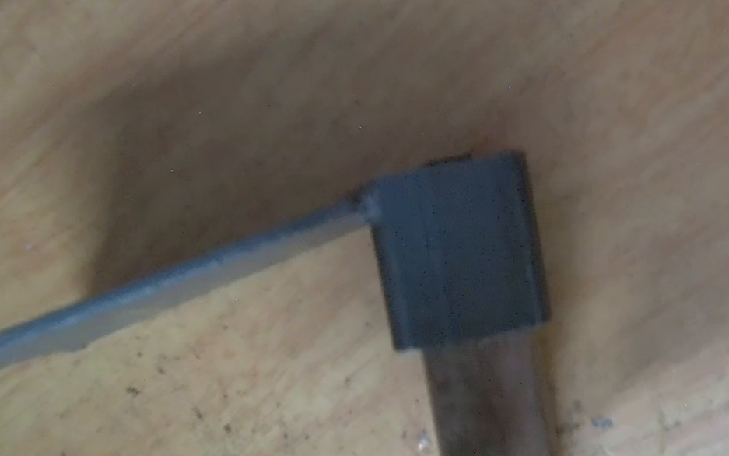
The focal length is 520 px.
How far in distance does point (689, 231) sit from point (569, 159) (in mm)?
30

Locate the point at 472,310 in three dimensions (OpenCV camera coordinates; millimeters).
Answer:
(20, 14, 91)

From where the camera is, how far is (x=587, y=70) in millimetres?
109

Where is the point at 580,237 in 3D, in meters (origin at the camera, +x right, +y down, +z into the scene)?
(0.049, 0.002, 0.110)

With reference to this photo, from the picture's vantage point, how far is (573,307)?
0.11 m

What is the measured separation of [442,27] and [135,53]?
80mm

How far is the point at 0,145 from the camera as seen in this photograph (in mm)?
170

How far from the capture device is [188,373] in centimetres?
15.1

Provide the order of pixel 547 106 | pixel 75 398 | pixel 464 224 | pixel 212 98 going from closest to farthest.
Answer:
pixel 464 224 < pixel 547 106 < pixel 212 98 < pixel 75 398

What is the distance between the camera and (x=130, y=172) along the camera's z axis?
15.5 centimetres

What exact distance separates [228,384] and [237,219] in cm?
4.0

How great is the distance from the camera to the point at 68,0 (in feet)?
0.52

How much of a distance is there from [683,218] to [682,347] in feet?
0.09

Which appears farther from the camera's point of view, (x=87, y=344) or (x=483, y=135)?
(x=87, y=344)

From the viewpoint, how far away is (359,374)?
0.434 feet

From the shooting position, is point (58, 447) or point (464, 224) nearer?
point (464, 224)

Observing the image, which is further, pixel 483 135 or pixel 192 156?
pixel 192 156

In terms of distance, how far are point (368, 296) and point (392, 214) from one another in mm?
42

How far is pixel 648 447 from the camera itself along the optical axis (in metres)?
0.11

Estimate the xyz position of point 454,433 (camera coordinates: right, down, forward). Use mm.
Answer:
(17, 36, 96)

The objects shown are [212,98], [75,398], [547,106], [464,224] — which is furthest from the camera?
[75,398]

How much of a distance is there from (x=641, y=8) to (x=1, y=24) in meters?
0.16

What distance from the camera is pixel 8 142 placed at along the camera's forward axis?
0.17 m
